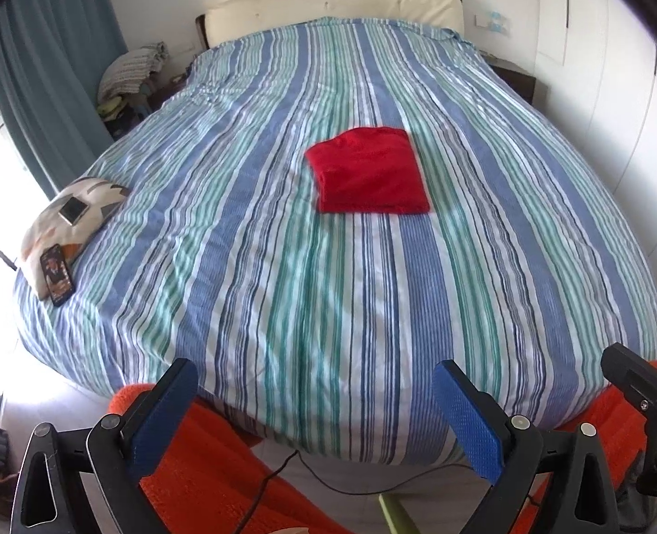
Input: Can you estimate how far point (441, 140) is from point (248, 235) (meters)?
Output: 0.473m.
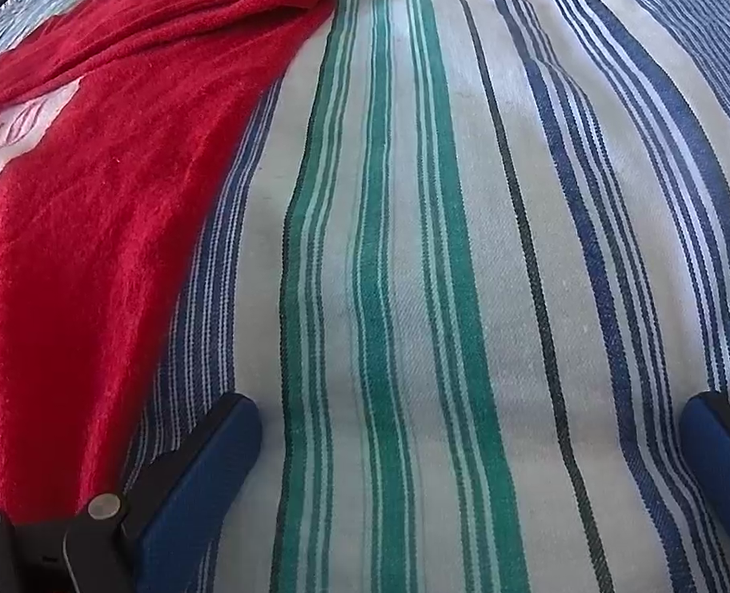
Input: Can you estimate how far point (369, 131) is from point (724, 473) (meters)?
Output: 0.127m.
